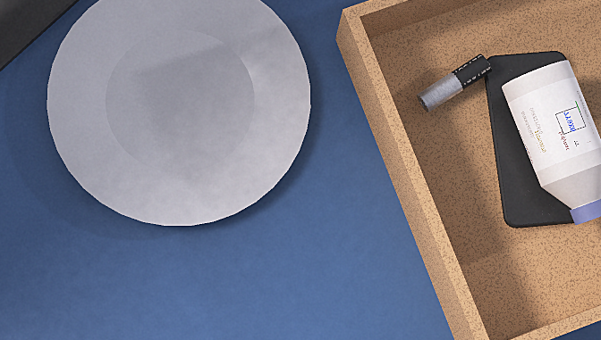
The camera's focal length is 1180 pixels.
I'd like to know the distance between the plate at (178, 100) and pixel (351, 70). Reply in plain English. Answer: Approximately 0.148 m.
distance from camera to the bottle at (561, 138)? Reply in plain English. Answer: 0.935 m, roughly.
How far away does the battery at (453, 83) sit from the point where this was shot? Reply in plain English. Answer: Roughly 0.987 m.
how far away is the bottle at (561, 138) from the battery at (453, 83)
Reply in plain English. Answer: I'd say 0.105 m.
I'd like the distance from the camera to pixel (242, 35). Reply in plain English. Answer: Looks like 1.005 m.
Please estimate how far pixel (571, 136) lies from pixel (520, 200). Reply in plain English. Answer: About 0.078 m.
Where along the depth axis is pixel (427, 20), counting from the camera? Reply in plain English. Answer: Roughly 1.022 m.
